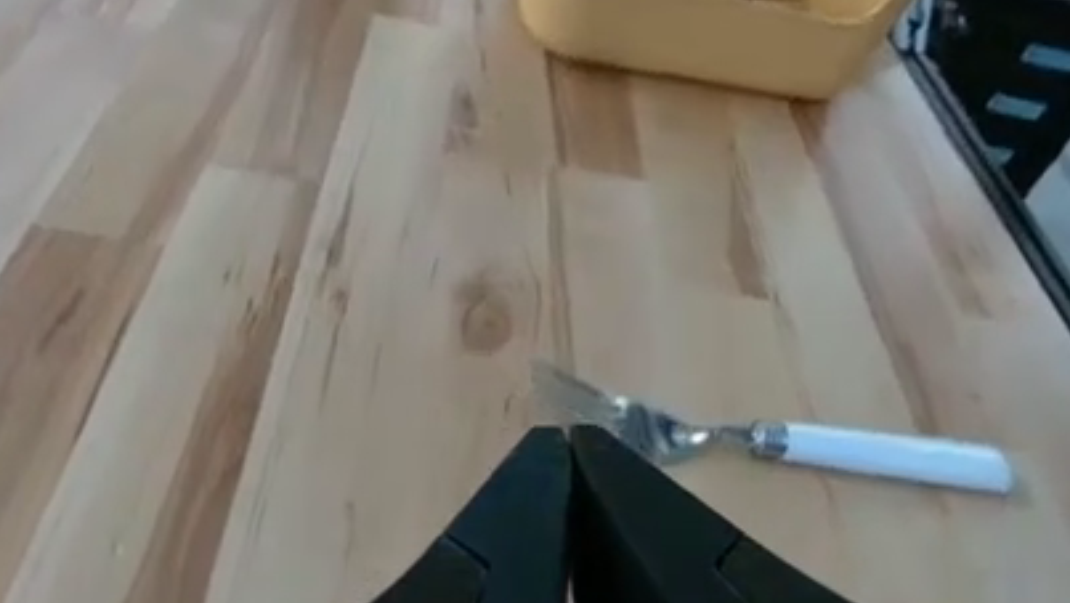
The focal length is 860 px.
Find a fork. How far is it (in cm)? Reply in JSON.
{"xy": [784, 442], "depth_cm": 27.4}
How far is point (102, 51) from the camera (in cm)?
35.9
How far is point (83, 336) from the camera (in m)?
0.254
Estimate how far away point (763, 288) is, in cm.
33.9
